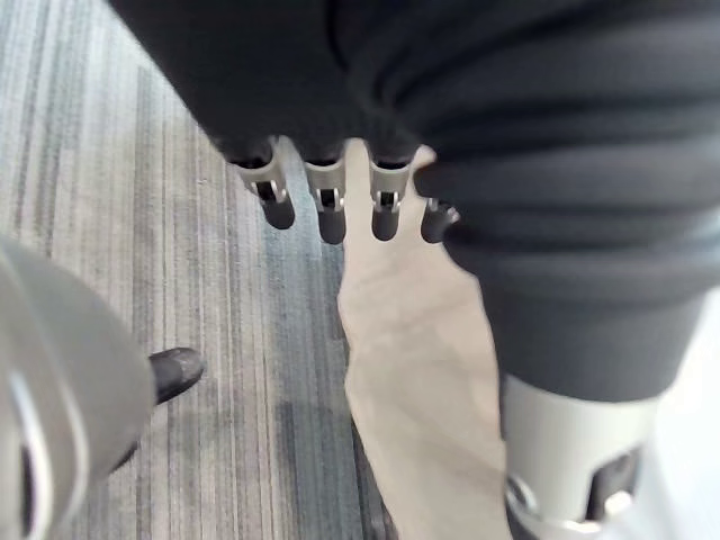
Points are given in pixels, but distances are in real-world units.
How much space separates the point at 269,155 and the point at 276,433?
1.465ft

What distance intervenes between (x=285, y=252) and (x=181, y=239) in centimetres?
14.2

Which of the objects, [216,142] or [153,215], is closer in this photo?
[216,142]

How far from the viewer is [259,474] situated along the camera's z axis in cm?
45.9

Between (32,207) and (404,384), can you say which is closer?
(404,384)

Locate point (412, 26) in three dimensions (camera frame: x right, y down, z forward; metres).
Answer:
(0.006, -0.036, 0.049)

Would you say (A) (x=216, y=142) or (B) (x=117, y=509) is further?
(B) (x=117, y=509)

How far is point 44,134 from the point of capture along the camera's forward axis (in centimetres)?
43.2

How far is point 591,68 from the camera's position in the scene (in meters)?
0.042

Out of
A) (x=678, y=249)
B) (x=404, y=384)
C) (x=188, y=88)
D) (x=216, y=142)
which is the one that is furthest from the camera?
(x=404, y=384)

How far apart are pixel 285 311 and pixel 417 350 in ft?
1.004

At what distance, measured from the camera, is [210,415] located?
45.1cm

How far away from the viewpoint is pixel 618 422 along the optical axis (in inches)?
2.52

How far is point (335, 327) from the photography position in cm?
53.7

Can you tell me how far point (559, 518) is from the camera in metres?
0.075

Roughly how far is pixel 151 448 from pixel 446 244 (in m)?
0.496

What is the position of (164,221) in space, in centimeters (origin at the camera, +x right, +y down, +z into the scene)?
(-28.1, -8.3, 47.1)

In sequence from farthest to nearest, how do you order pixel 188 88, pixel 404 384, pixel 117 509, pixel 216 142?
pixel 117 509 → pixel 404 384 → pixel 216 142 → pixel 188 88

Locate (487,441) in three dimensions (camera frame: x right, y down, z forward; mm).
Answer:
(69, 94, 201)

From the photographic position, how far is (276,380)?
19.29 inches

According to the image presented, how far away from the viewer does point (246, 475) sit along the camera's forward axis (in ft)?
1.487

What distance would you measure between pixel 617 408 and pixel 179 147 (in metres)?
0.584

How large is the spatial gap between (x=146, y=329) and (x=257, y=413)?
0.180 metres
